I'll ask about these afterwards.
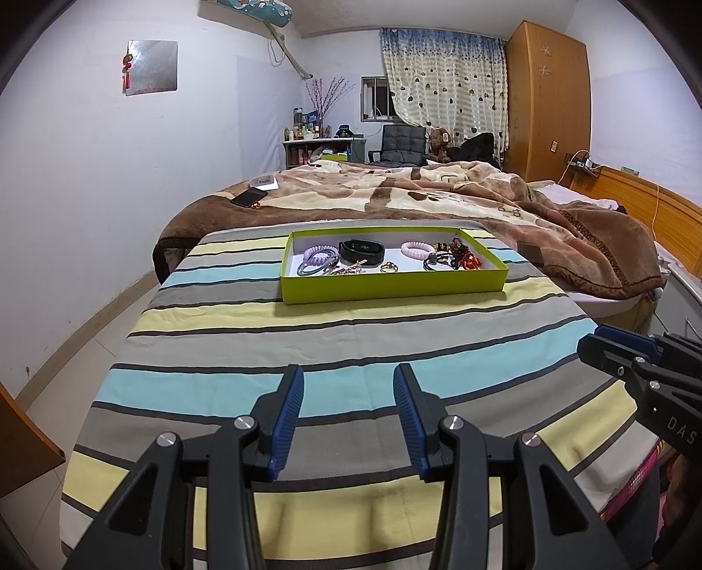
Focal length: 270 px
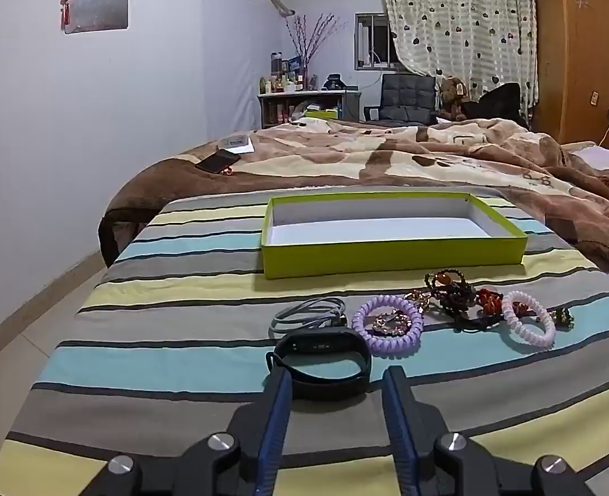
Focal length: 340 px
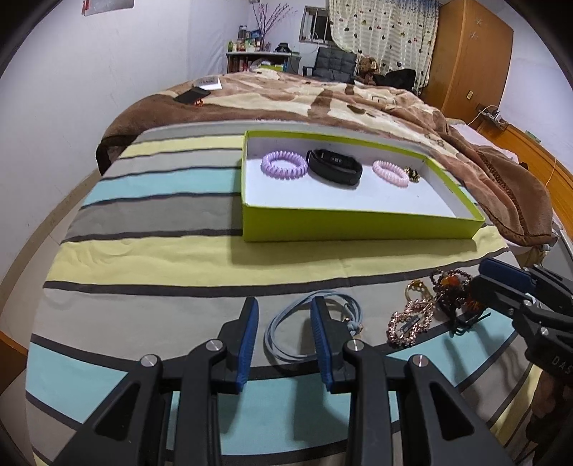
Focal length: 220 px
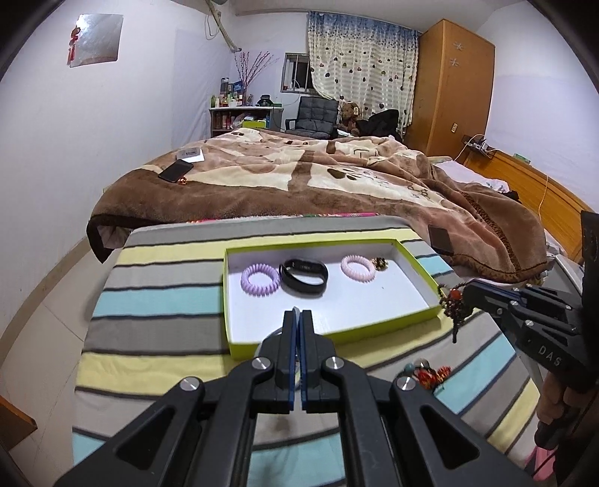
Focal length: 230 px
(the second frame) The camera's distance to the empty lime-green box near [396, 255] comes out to 12.4 inches.
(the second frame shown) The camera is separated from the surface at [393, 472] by 5.4 inches.
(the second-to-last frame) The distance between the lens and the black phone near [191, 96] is 24.1 inches.
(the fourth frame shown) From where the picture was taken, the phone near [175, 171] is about 28.7 inches away.
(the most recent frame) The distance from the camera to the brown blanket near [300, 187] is 29.5 inches.
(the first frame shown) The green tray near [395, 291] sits 11.6 inches from the camera.
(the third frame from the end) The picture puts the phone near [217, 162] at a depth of 39.5 inches.
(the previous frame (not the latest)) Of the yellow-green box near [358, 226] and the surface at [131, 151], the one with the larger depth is the surface at [131, 151].
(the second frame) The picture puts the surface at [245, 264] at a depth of 13.7 inches.
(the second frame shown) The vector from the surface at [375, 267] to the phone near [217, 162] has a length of 31.9 inches.
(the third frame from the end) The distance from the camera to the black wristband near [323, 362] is 8.6 inches.
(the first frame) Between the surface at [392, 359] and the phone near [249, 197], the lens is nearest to the surface at [392, 359].
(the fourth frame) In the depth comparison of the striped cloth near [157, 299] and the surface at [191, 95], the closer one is the striped cloth near [157, 299].
